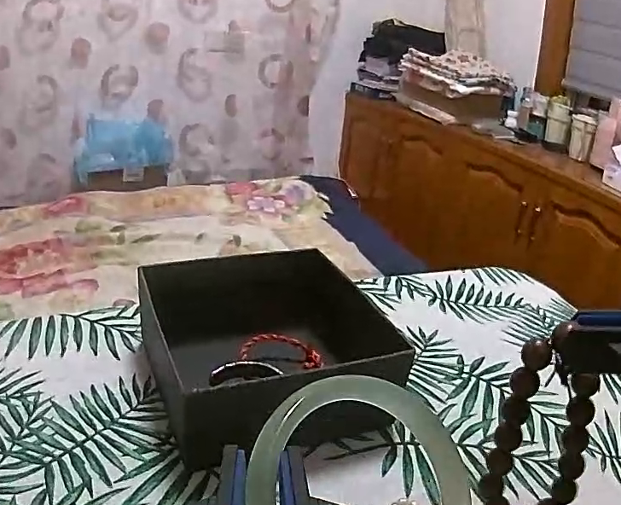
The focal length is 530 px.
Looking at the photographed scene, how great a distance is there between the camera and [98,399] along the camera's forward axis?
286mm

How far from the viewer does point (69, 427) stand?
0.857ft

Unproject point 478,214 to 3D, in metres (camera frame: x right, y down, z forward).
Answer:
(0.554, -0.136, 1.680)

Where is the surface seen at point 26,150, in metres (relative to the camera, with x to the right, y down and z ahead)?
(-1.093, -0.437, 1.824)

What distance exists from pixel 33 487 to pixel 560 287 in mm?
1456

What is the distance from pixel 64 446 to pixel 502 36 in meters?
2.22

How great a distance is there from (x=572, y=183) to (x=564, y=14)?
869mm

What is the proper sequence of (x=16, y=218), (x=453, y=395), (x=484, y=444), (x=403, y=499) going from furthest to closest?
(x=16, y=218), (x=453, y=395), (x=484, y=444), (x=403, y=499)

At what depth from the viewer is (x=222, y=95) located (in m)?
2.09

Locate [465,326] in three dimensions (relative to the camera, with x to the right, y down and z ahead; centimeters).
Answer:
(12.9, 5.8, 41.8)

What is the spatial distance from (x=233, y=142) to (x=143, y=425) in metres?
2.00

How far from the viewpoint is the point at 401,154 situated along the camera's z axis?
2.03 metres

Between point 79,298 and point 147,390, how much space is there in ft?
2.32

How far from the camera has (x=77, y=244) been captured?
1.13m

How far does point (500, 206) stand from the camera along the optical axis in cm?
158.8

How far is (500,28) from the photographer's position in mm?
1976

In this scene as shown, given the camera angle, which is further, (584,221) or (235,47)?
(235,47)

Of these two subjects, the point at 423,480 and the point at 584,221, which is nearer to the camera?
the point at 423,480

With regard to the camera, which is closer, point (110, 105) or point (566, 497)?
point (566, 497)

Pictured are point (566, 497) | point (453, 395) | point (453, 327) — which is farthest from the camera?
point (453, 327)

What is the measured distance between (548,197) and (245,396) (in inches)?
55.59

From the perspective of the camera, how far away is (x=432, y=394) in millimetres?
333

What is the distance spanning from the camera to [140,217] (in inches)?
51.14
